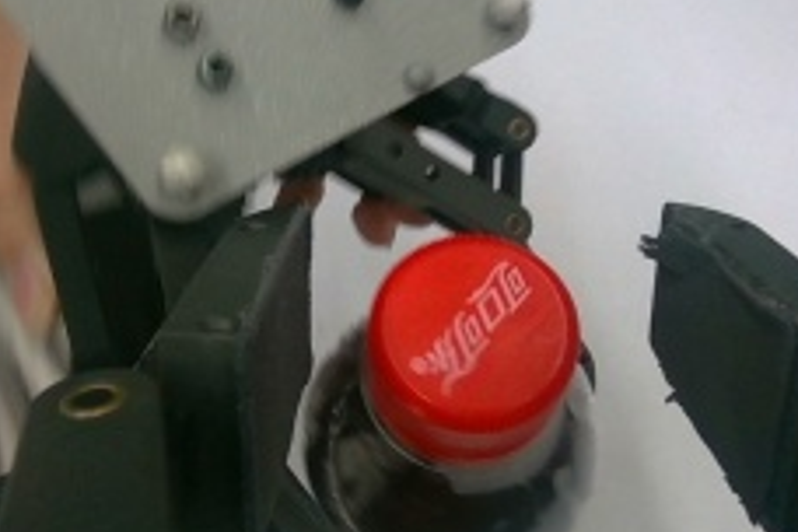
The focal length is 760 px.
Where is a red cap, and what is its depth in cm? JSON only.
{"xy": [470, 334], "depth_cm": 11.0}
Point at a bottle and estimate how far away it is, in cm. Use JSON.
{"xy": [449, 432], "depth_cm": 10.7}
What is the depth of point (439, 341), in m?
0.11
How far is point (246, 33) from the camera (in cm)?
9.8
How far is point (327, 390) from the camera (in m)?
0.15
